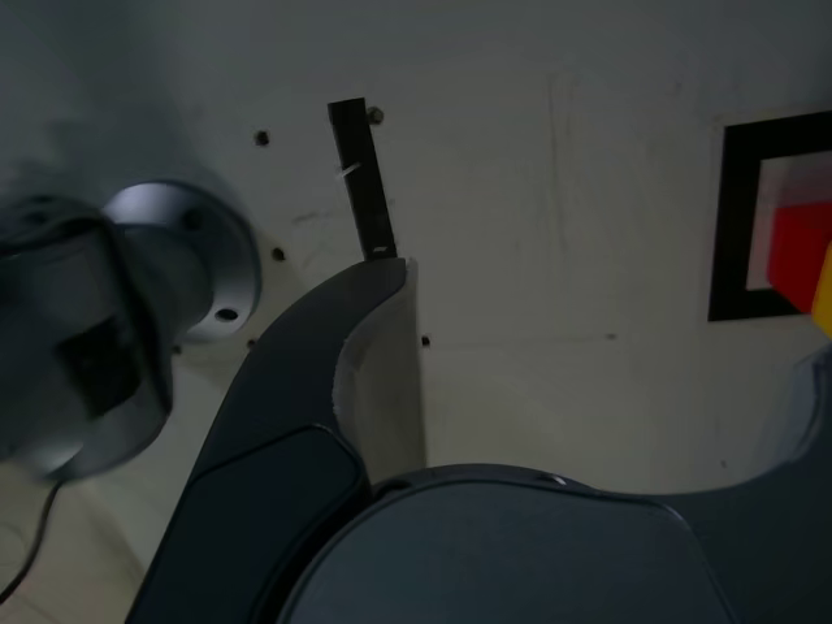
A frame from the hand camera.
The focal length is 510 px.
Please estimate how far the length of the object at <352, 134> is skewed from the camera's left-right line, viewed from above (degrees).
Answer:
79
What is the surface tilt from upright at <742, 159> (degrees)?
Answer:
90
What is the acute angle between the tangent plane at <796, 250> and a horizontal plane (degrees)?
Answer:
86
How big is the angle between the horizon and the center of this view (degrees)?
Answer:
62
